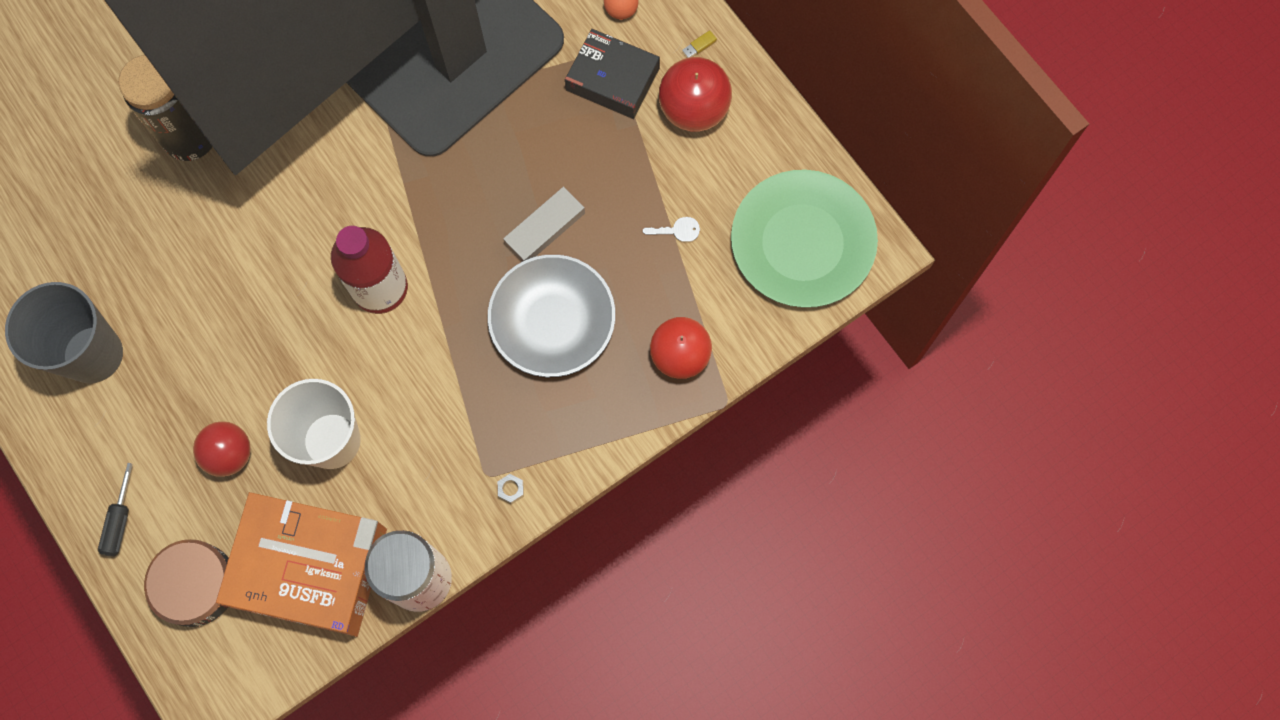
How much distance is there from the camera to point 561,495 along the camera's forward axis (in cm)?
141.9

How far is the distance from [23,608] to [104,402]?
776mm

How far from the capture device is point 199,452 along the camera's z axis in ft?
4.53

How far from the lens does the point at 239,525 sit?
53.40 inches

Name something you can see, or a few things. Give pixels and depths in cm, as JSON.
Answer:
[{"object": "nut", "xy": [506, 481], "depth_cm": 141.1}, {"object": "plate", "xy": [804, 238], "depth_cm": 148.7}]

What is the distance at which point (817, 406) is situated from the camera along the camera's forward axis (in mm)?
2127

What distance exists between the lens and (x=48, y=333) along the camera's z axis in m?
1.43

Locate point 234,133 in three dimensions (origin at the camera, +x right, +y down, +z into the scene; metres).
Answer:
(-0.395, -0.220, 1.332)

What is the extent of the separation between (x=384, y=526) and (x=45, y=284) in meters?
0.42

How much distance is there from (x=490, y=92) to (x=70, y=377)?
0.54m

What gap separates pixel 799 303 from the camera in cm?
145.2

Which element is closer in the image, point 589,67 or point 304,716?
point 589,67

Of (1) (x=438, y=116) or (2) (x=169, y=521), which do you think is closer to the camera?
(2) (x=169, y=521)

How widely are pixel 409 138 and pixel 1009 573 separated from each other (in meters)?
1.13

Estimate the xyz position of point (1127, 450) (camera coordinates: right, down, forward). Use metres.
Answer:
(0.750, 0.139, 2.105)

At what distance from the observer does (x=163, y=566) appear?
1.37 m

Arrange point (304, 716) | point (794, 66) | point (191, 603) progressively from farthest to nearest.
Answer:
point (304, 716) > point (794, 66) > point (191, 603)

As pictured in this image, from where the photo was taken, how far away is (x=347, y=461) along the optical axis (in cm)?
141.8
